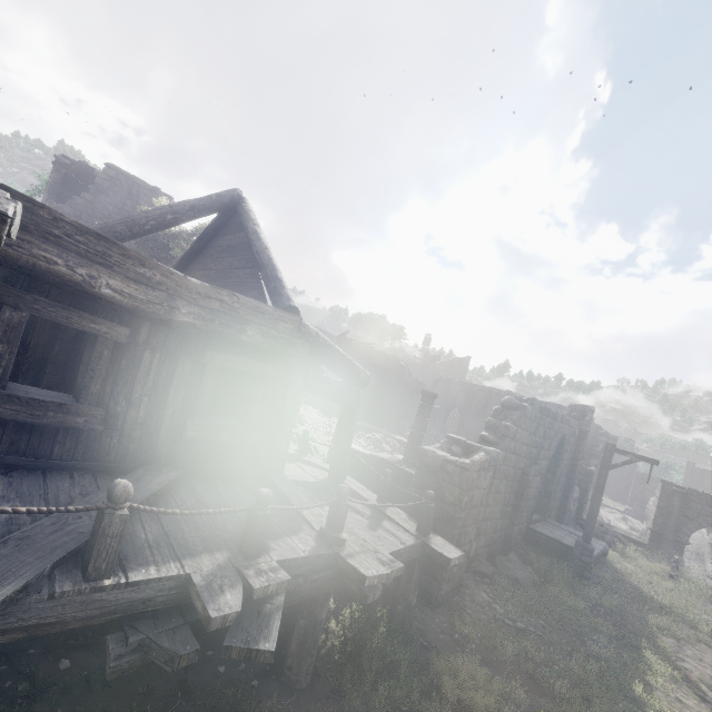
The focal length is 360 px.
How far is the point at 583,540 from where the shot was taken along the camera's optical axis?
12.5m

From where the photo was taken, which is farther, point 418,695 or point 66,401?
point 418,695

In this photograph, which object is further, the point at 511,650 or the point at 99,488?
the point at 511,650

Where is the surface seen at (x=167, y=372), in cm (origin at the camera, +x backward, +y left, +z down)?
(-534, 283, 24)

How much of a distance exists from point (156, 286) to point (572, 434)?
19.1 metres

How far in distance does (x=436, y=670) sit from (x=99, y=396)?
6.74 m

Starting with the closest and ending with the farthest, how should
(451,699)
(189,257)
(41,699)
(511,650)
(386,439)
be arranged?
(41,699), (451,699), (511,650), (189,257), (386,439)

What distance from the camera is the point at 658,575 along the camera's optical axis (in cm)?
1677

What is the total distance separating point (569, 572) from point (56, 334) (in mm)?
16639

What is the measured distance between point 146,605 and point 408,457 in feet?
33.2

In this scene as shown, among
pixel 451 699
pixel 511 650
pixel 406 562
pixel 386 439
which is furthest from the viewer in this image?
pixel 386 439

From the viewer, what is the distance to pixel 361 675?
528 cm

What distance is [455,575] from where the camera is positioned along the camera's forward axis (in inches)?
327

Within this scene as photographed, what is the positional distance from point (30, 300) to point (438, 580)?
346 inches

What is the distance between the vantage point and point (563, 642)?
8.03 meters

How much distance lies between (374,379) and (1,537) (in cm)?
3307

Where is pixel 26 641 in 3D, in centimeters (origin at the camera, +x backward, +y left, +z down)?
(-429, 398, 344)

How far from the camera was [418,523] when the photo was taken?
22.0 feet

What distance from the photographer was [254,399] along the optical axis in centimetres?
632

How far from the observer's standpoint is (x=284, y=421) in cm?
677

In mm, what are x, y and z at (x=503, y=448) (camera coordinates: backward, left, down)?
(-10336, -4280, 2697)

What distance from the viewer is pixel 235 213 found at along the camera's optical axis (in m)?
10.1

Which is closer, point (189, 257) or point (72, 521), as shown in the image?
point (72, 521)
